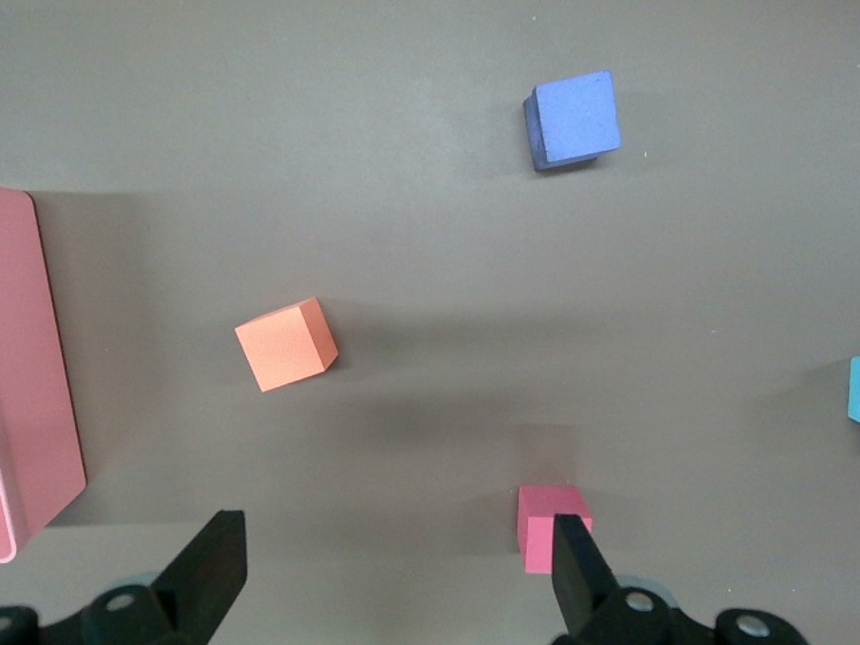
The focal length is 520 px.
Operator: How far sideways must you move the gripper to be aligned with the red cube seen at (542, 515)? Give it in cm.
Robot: Right 10.8 cm
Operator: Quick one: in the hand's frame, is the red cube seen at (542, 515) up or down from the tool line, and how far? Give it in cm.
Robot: Down 13.4 cm
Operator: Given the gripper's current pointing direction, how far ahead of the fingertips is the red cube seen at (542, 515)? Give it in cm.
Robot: 29.6 cm
